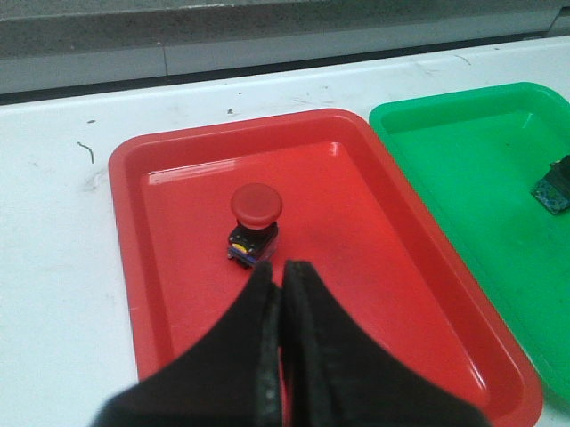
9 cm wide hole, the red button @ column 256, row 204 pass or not yes
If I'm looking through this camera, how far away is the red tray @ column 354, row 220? 0.412 m
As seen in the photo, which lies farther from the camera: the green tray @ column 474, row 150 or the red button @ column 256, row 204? the green tray
